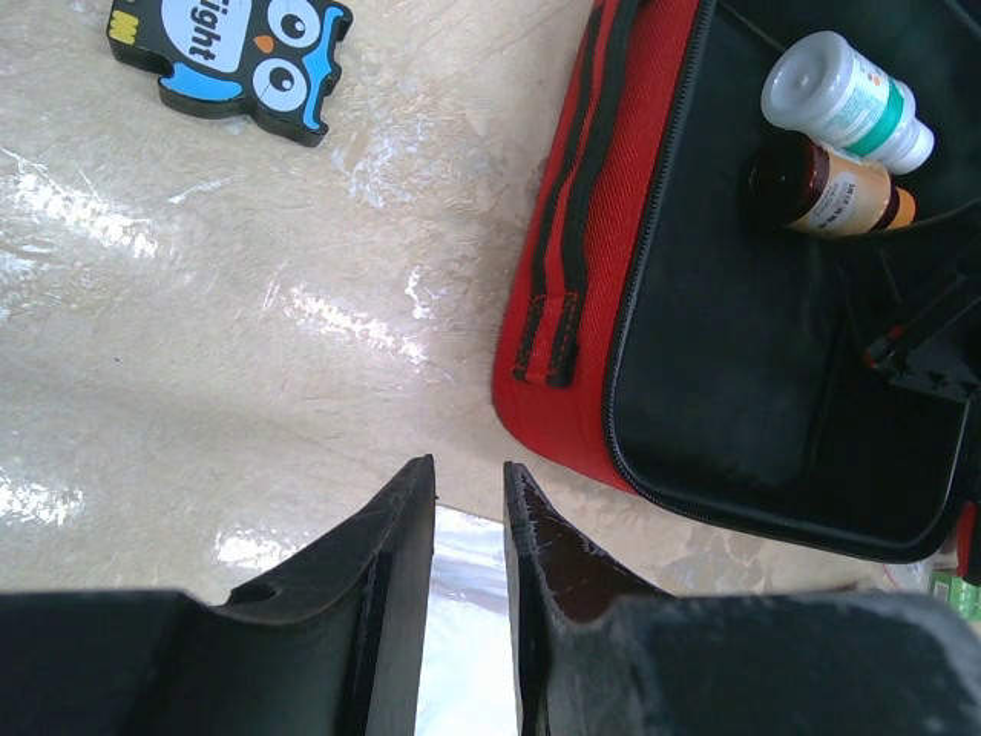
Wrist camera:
will need to grip the brown bottle located at (808, 187), how wide is it
Give it in cm.
=> 4.1 cm.
Estimate depth: the white bottle located at (825, 92). Give it in cm.
=> 28.4 cm.
Whats the length of the brown bottle located at (808, 187)
Give it in cm.
=> 9.0 cm.
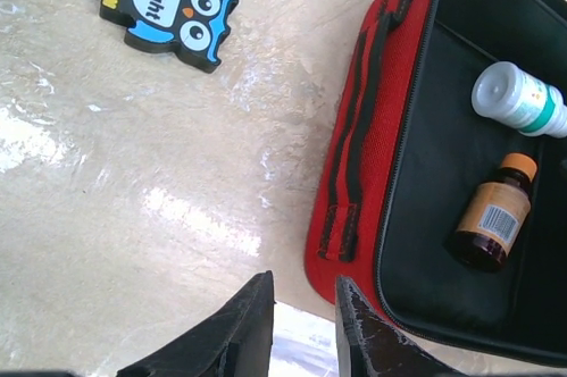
Estimate depth: the blue owl card. Give it in cm.
=> 25.2 cm.
